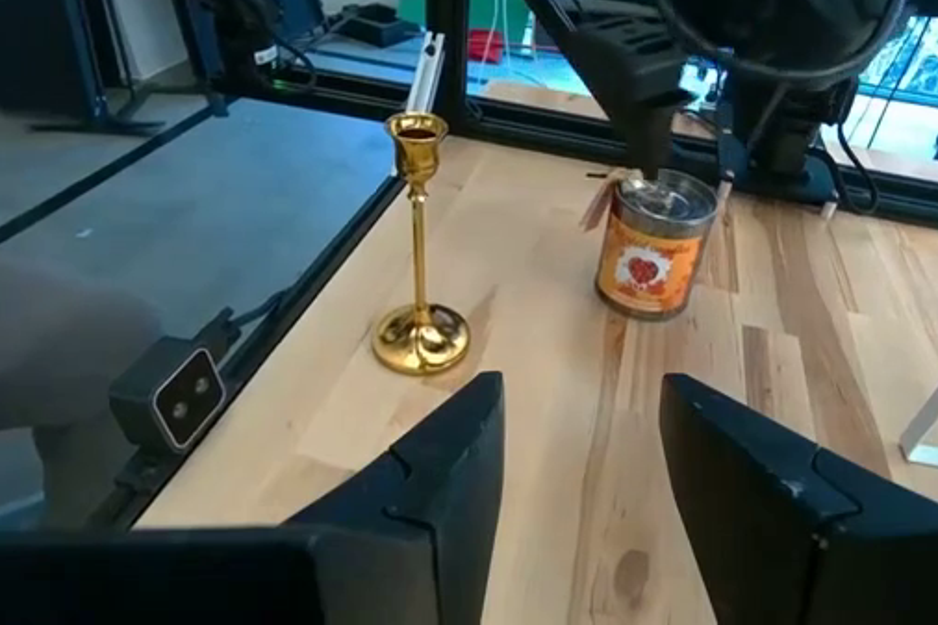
Should the jaws be shifted right to match up with the orange label? True or false?

true

Should the jaws be shifted right to match up with the cylindrical holder at x=423, y=334? True or false?

false

How much more must the gripper move forward for its fingers to be level with the cylindrical holder at x=423, y=334? Report lengths in inches. Reply in plain English.

The fingertips would come level with the cylindrical holder at x=423, y=334 after a forward move of 10.8 in.

how far is the orange label in front of gripper along the direction its pointing
Report lengths in inches. Reply in plain English.

The gripper's remaining advance to be level with the orange label is 12.3 in.

